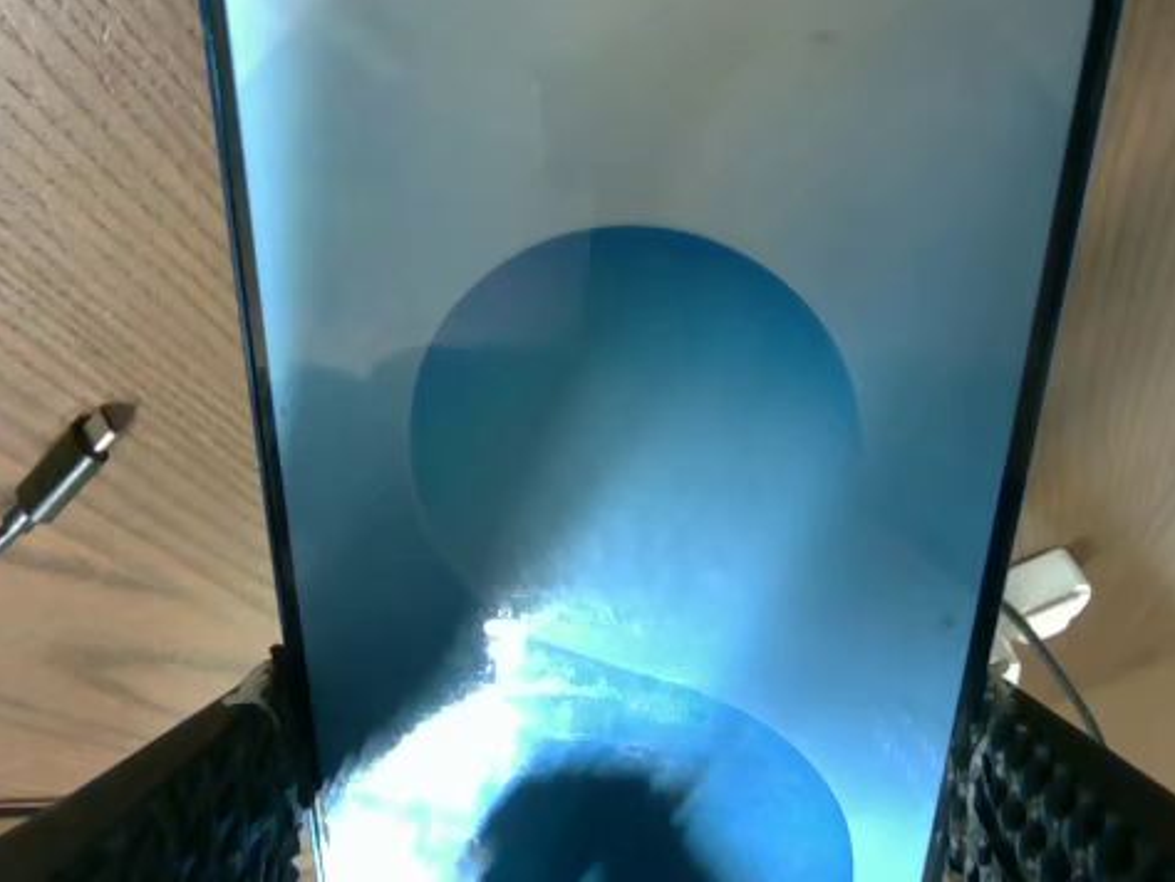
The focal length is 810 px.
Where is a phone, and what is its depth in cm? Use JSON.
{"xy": [655, 226], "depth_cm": 7.2}
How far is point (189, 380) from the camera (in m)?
0.185
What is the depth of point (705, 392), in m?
0.077
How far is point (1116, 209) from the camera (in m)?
0.234
